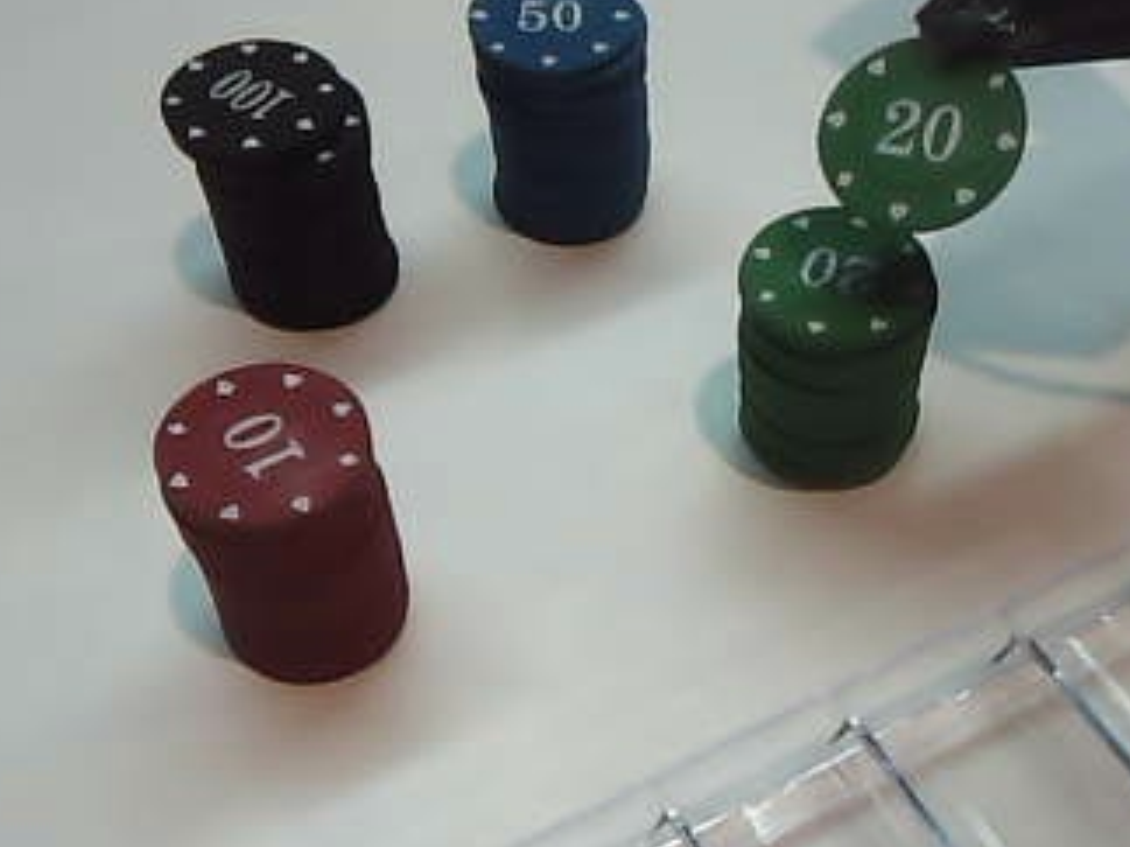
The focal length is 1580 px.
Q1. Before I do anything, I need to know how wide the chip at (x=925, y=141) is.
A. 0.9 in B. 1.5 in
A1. B

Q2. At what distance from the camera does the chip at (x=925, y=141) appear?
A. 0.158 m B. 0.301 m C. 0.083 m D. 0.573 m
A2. B

